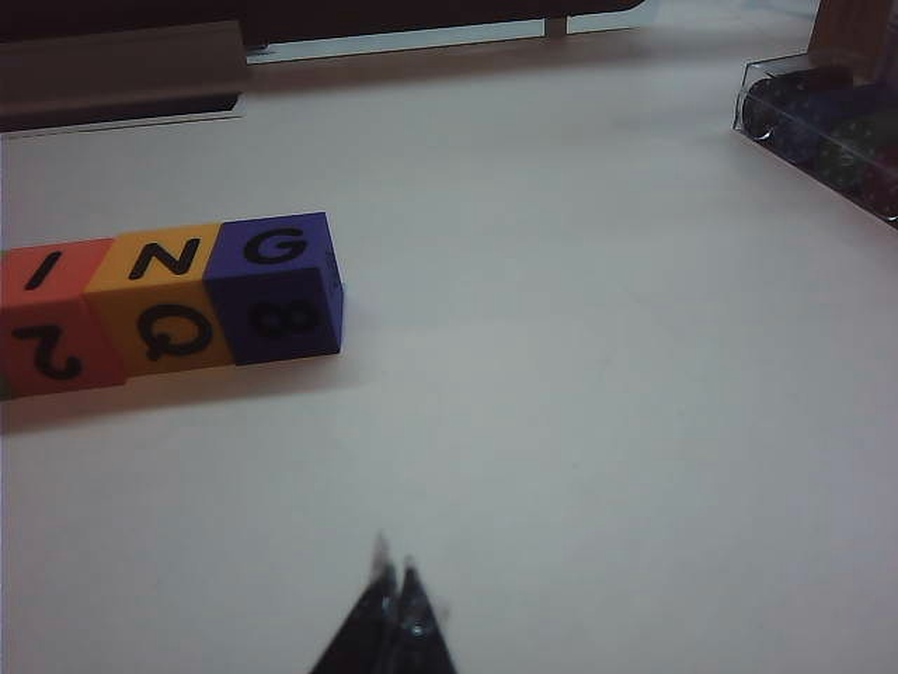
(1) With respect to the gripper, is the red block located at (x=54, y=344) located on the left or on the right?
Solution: Confirmed: left.
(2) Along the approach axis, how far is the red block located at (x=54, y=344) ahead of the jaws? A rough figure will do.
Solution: The red block located at (x=54, y=344): 18 centimetres.
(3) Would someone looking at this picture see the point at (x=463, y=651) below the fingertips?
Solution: Yes.
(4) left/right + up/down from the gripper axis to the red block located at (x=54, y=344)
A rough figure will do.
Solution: Move the gripper 18 centimetres to the left and 8 centimetres down.
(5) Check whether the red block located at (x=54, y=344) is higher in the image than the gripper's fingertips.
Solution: Yes.
